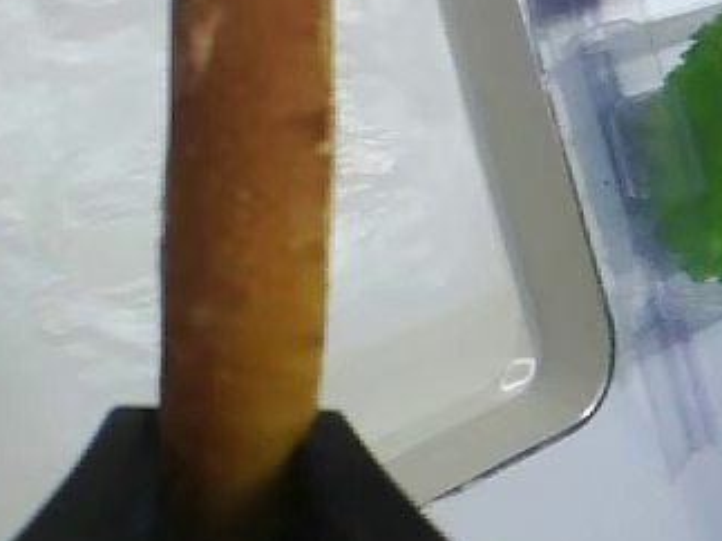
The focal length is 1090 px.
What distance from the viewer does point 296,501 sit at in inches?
4.16

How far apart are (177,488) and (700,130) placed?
0.341 metres

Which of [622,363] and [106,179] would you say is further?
[622,363]

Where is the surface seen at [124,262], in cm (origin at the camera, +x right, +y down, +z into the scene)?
(-6.9, -0.2, 31.6)

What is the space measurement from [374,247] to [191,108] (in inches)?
10.45

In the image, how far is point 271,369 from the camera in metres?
0.103

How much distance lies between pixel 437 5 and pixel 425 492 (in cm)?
16.4

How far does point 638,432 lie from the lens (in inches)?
16.98

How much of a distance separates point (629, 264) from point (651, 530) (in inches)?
3.94

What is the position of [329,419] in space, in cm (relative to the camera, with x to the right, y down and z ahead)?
(-0.3, 1.5, 11.4)

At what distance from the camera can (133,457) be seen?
10.1cm

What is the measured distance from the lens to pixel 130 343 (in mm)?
317

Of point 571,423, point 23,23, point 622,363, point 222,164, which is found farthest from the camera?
point 622,363

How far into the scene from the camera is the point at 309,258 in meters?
0.103

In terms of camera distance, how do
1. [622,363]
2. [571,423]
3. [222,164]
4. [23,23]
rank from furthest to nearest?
[622,363]
[571,423]
[23,23]
[222,164]

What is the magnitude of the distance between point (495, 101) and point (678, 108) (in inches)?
2.76

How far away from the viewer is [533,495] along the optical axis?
402 millimetres

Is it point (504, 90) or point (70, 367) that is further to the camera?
point (504, 90)

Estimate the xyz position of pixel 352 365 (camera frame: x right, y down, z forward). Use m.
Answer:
(-0.003, 0.031, 0.359)

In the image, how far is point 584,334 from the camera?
1.279 feet

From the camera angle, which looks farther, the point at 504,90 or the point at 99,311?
the point at 504,90

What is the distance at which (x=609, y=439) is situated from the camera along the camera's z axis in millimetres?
423

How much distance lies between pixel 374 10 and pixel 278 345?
0.280 m
